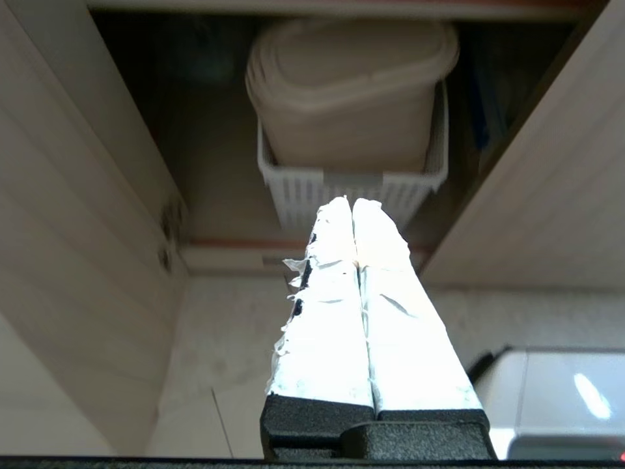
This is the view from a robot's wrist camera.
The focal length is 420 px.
Operator: depth of pixel x=330, y=129
Give it in mm.
Robot: 518 millimetres
Operator: Is pixel x=521, y=376 less than 300 millimetres away from where the picture was taken? Yes or no?
Robot: no
Operator: distance from camera to pixel x=493, y=310? Give it in mm.
Robot: 763 millimetres
Operator: Pixel x=7, y=317 — depth? Give it in mm.
Robot: 320 millimetres
Operator: Identify the one closer to the camera: pixel x=25, y=434 or pixel x=463, y=281.
Robot: pixel x=25, y=434
Operator: Quick one: depth of pixel x=33, y=159? Give it in mm.
Robot: 333 millimetres
Operator: Say how far pixel x=330, y=129 is from pixel x=493, y=310. Give it in mm.
Robot: 473 millimetres
